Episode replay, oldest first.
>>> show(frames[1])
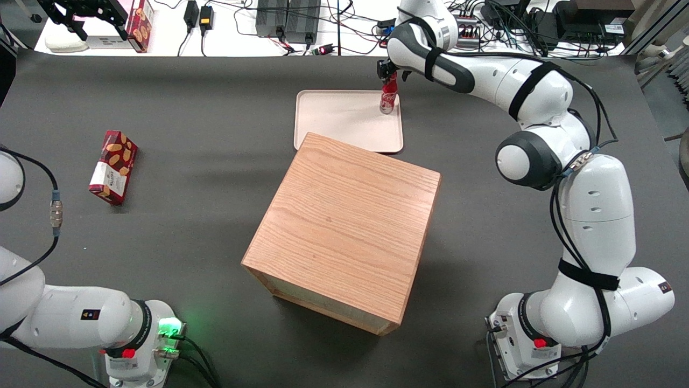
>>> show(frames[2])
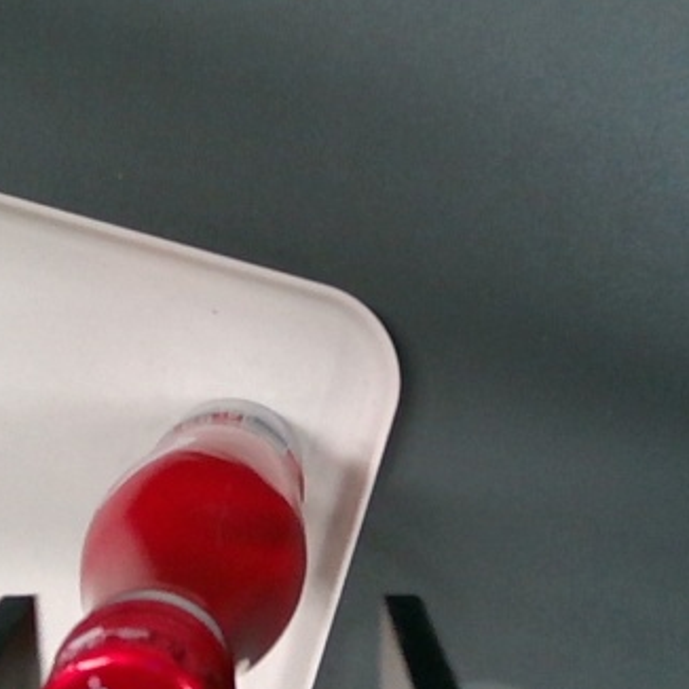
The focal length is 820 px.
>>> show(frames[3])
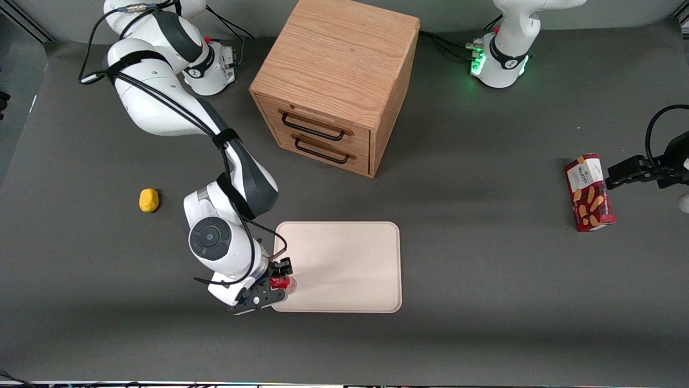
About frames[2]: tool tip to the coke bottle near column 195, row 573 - 1.6 cm.
